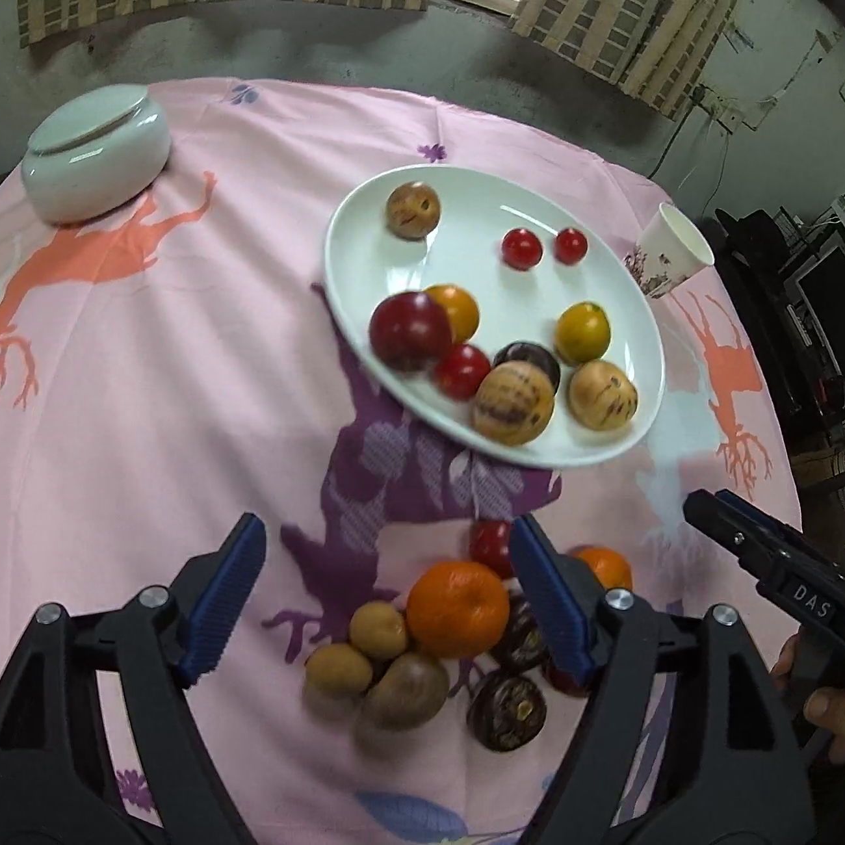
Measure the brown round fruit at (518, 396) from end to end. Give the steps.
True span ~ 4.1 cm
Edges: (496, 441), (533, 366)
Span in pixels = sqrt((533 - 496)**2 + (441 - 366)**2) = 84 px
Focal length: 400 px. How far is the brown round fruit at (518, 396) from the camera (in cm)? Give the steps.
Distance from the camera = focal length * true span / span in pixels = 400 * 4.1 / 84 = 19.5 cm
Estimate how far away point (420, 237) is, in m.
0.27
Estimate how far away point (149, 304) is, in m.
0.21
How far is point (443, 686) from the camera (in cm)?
14.1
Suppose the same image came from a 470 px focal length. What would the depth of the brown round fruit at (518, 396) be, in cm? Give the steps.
Distance from the camera = focal length * true span / span in pixels = 470 * 4.1 / 84 = 22.9 cm
